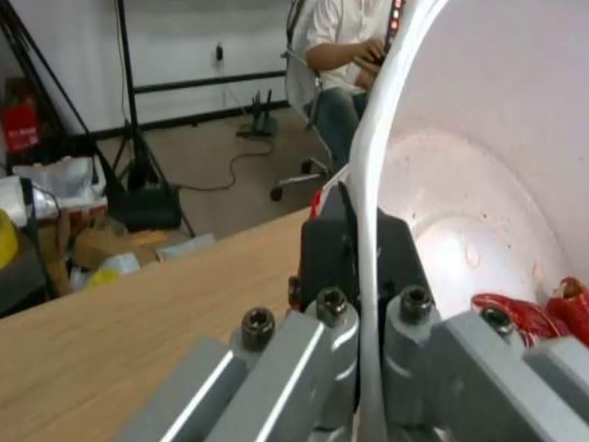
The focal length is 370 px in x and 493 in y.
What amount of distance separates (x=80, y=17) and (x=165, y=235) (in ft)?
4.018

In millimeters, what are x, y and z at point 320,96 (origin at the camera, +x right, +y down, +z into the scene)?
(133, -472, 1822)

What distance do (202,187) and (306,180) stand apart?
0.682 m

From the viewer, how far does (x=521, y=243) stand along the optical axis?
215mm

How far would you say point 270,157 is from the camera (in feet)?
8.832

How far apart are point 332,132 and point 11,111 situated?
1745 mm

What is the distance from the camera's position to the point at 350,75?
72.01 inches

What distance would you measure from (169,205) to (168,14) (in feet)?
3.709

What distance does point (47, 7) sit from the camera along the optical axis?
2157 mm

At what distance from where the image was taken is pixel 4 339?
484mm

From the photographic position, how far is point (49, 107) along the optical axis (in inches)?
85.73

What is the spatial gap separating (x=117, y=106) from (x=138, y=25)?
1.493ft

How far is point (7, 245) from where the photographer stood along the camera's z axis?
0.737 m

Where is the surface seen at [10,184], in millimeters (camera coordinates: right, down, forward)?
(-765, -74, 1013)

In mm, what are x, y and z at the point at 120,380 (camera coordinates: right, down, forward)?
(-213, 146, 458)

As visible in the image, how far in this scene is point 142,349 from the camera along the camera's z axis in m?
0.492

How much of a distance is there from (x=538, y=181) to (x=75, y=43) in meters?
2.696

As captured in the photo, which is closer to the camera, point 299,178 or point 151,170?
point 151,170

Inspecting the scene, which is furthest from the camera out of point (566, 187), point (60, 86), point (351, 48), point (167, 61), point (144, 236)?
point (167, 61)

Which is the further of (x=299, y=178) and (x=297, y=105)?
(x=299, y=178)

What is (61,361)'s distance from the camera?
469 millimetres

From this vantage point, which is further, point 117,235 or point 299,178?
point 299,178

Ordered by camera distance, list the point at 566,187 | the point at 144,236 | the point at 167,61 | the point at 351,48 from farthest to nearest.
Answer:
the point at 167,61
the point at 144,236
the point at 351,48
the point at 566,187
